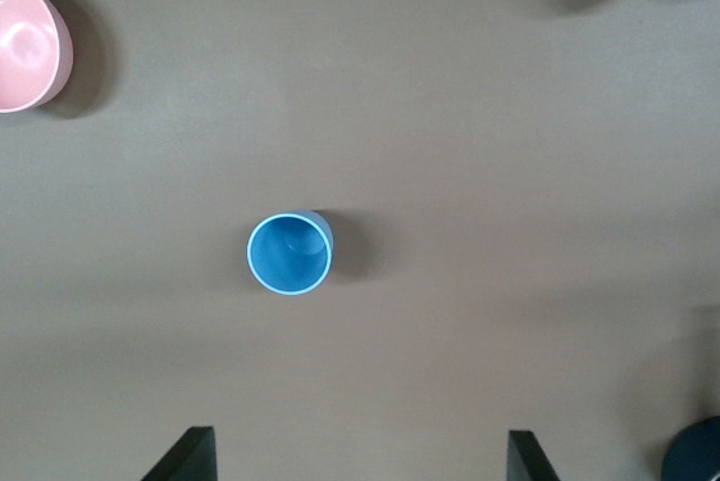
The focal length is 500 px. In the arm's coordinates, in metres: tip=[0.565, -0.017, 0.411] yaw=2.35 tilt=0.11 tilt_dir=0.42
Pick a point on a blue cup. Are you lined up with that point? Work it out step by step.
Blue cup: at (291, 243)
Spot straight below the gripper: (399, 235)
Offset right in the picture ≈ -0.124 m
Offset up in the picture ≈ -0.006 m
Picture right, in the arm's axes = (cos(yaw), sin(yaw)) = (cos(2.35), sin(2.35)) = (-0.703, 0.711)
Picture up, in the arm's axes = (-sin(yaw), cos(yaw)) = (-0.711, -0.703)
Move = offset right × picture right + offset up × picture up = -0.124 × (-0.703, 0.711) + (-0.006) × (-0.711, -0.703) = (0.091, -0.084) m
Target = tip + move = (0.565, -0.017) + (0.091, -0.084) = (0.656, -0.101) m
Distance to move = √(0.091² + (-0.084)²) = 0.124 m
Lined up (within 0.02 m)? 0.124 ≥ 0.02, so no
